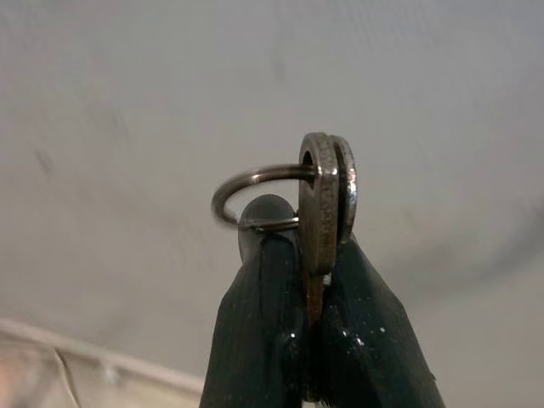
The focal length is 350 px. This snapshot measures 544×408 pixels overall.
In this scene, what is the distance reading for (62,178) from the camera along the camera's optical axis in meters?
0.305

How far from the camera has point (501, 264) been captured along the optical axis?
24.7 centimetres

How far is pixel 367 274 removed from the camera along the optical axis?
0.068 meters

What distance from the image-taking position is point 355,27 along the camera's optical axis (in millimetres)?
167

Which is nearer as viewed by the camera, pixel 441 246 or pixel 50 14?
pixel 50 14

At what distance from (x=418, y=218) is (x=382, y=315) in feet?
0.632

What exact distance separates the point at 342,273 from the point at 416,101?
0.149 metres

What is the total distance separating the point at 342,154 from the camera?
6.5cm

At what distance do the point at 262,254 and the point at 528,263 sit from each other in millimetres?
250

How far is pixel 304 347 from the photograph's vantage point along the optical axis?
60mm

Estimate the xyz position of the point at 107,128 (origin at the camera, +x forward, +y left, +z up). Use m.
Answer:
(0.251, 0.120, 0.057)

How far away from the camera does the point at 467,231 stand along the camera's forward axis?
0.768ft

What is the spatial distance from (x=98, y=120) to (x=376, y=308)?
0.248 meters

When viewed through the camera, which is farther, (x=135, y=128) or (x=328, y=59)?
(x=135, y=128)

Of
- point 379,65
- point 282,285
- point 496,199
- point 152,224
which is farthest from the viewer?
point 152,224

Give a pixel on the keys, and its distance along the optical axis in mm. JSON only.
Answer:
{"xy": [327, 200], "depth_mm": 61}

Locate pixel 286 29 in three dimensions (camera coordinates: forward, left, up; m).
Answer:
(0.175, -0.008, 0.091)

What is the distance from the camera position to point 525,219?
0.709 feet
